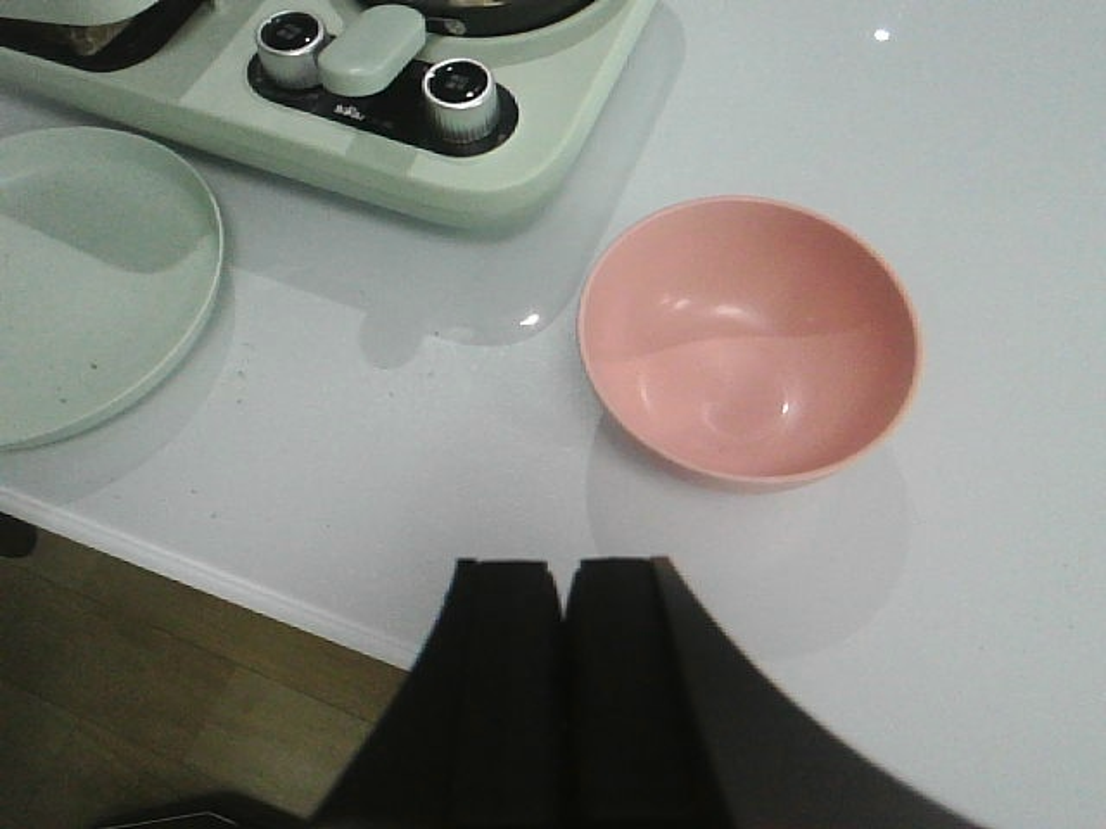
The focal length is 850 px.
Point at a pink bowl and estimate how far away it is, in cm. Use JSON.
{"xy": [750, 349], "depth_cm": 38.7}
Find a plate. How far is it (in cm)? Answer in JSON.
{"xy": [109, 220], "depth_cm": 43.8}
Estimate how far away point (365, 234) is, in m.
0.44
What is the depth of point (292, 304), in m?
0.42
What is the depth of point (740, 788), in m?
0.07
